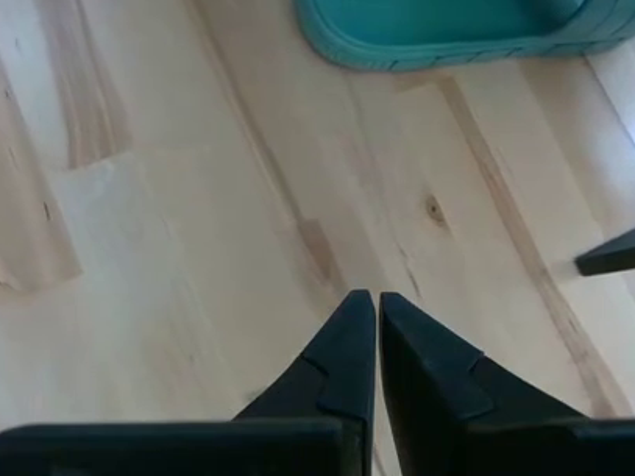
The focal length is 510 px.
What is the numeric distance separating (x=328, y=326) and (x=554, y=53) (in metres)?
0.29

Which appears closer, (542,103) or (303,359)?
(303,359)

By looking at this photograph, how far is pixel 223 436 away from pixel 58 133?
0.820 ft

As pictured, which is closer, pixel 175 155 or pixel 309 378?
pixel 309 378

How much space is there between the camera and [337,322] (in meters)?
0.09

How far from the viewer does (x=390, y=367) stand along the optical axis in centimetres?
8.8

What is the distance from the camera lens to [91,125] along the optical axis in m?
0.25

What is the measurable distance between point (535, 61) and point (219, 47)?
19.1 centimetres

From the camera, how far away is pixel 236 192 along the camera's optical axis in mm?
257

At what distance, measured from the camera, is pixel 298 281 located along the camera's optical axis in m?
0.25

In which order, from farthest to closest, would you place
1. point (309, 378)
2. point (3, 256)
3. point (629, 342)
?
point (629, 342) → point (3, 256) → point (309, 378)

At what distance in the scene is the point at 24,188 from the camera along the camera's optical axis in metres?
0.24

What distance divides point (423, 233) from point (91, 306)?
0.548ft

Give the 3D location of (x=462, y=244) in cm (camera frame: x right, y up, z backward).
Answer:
(7.9, -0.3, -27.5)

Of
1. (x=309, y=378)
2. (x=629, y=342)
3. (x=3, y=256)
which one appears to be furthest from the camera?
(x=629, y=342)

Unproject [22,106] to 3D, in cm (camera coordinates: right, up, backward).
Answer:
(-14.1, 6.3, -24.6)

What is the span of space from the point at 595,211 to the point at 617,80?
9.3 cm

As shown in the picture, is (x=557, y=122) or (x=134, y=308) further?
(x=557, y=122)

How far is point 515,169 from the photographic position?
289 mm

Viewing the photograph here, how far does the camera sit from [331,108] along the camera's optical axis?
10.83 inches

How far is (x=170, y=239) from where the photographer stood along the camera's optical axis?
24.7cm

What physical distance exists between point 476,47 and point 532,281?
0.441ft

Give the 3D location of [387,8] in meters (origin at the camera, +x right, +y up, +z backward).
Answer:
(0.038, 0.125, -0.272)
